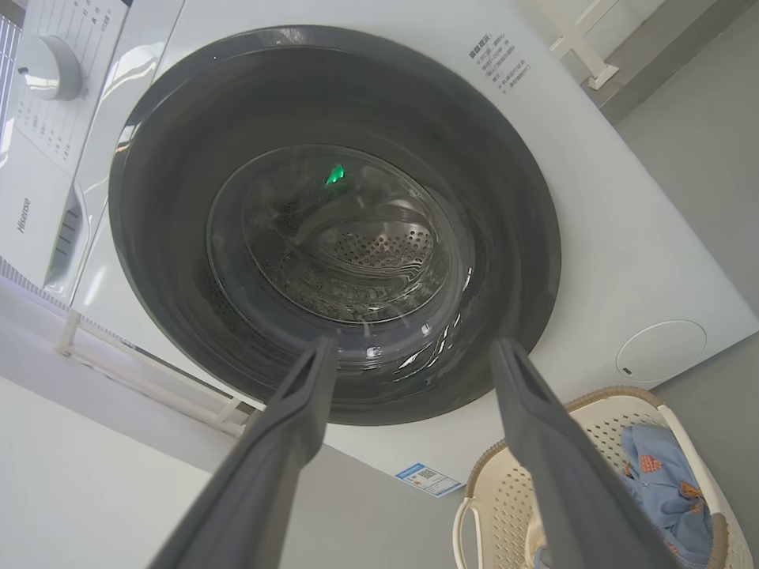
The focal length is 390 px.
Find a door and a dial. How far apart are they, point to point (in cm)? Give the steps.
Door: at (160, 237), depth: about 40.0 cm
Dial: at (48, 67), depth: about 31.7 cm
Offset across the image: about 14.8 cm
Depth offset = 40.0 - 31.7 = 8.3 cm
Total distance = sqrt(offset across the image^2 + depth offset^2) = sqrt(14.8^2 + 8.3^2) = 17.0 cm
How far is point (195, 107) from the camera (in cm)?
31.4
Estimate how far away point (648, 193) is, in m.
0.361
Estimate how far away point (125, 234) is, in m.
0.389
